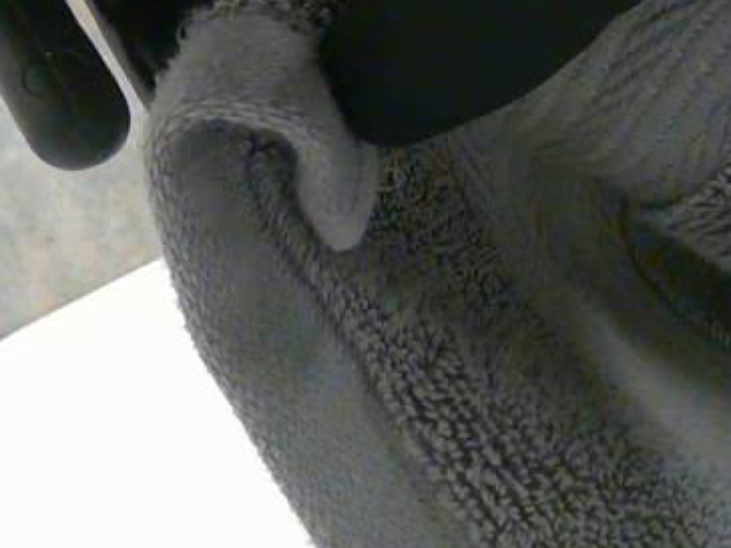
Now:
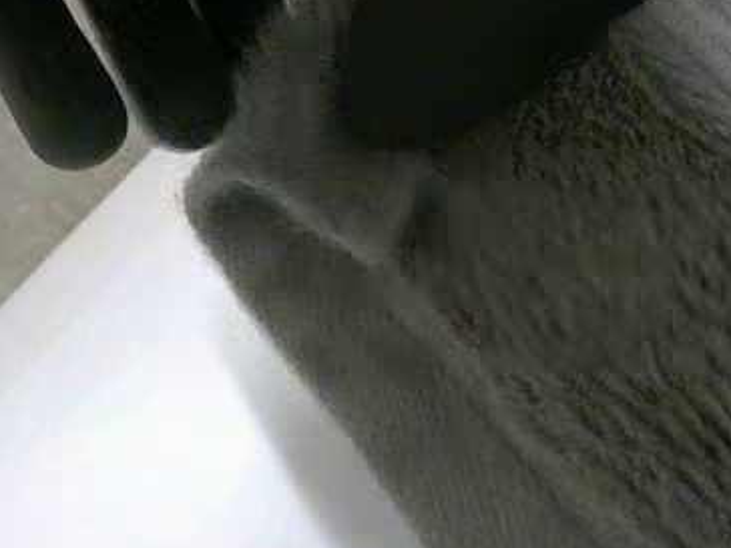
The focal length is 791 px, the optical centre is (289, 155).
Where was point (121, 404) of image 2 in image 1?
[219, 401]
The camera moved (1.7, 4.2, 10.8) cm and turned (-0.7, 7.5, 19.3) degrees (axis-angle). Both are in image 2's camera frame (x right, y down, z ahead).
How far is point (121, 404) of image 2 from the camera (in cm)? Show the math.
In image 1: (219, 401)
Lens distortion: small
Corrected for the turn = (219, 401) rotated by (0.7, -7.5, -19.3) degrees = (201, 421)
Shift in x = 201 - 121 = 80 px
Pixels from centre = 201 - 289 = -88 px
Depth = (focal length * move right - pixels from centre * move ahead) / shift = (791 * 1.7 - (-88) * 10.8) / 80 = (1344.7 - (-950.4)) / 80 = 2295.1 / 80 = 28.7 cm
